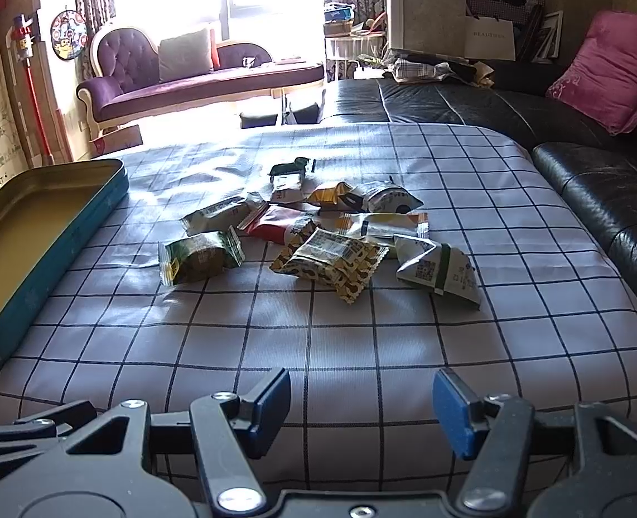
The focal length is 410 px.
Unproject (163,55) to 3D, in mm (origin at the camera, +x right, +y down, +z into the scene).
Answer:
(-1111, -1418, 2535)

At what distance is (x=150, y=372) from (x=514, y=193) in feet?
1.121

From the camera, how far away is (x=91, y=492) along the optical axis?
52 millimetres

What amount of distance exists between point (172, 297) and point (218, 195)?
14.8 centimetres

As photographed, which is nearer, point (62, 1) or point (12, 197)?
point (12, 197)

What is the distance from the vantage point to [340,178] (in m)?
0.405

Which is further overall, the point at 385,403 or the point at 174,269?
the point at 174,269

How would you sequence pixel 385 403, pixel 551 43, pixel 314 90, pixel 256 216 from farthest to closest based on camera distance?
pixel 314 90 > pixel 551 43 > pixel 256 216 > pixel 385 403

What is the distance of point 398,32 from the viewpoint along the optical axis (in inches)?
76.86

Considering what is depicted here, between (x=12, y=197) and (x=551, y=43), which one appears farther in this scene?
(x=551, y=43)

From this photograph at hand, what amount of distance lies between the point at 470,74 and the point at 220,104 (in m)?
1.661

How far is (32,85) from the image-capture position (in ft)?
6.369

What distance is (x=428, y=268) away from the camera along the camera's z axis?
0.804ft

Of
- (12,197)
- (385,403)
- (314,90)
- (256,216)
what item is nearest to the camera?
(385,403)

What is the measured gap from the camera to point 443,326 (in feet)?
0.794

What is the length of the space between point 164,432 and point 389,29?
2308 mm

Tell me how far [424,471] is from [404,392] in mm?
44

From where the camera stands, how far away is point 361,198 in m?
0.342

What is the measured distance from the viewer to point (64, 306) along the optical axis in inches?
11.05

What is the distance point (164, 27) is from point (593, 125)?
287.2 centimetres

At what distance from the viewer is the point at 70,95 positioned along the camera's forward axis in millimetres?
2326

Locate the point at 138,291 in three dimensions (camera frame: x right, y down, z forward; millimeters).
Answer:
(-134, 23, 290)

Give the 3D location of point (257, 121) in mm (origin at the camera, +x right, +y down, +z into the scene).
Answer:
(-292, -635, 1862)
